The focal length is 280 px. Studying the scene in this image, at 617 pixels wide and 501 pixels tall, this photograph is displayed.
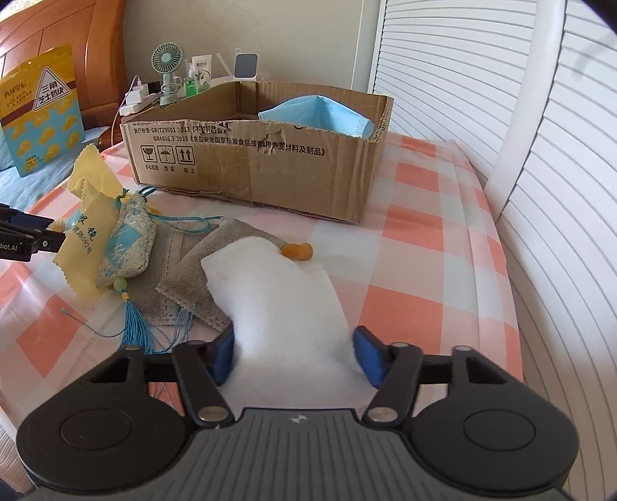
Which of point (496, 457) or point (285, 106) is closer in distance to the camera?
point (496, 457)

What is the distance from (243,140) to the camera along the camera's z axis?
21.0cm

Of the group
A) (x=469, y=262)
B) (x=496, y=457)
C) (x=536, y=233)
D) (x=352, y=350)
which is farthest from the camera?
(x=536, y=233)

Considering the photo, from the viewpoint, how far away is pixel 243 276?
0.143 m

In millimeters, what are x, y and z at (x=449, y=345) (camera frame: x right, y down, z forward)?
(96, 51, 161)

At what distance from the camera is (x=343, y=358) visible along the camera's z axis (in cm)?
12.2

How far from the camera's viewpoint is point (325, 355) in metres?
0.121

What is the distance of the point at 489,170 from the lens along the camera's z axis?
371 millimetres

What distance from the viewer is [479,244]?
0.236 m

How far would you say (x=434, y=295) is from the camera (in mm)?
190

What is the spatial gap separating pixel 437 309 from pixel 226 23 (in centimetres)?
106.0

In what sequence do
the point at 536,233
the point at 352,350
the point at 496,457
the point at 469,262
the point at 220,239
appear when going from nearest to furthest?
the point at 496,457 → the point at 352,350 → the point at 220,239 → the point at 469,262 → the point at 536,233

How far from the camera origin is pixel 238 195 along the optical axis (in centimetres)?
25.2

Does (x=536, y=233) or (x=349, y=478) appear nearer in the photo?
(x=349, y=478)

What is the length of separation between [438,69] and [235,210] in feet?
1.829

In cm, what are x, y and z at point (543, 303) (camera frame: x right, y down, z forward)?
(28.2, 4.4, 24.0)

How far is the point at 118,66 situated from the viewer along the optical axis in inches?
24.01

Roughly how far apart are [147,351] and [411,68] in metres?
0.799

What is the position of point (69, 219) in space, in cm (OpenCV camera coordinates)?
(-18.6, -3.7, 17.6)

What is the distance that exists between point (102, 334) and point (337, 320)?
0.149 metres

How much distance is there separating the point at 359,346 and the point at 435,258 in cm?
14.0

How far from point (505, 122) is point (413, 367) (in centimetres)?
43.9

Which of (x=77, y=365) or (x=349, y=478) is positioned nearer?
(x=349, y=478)
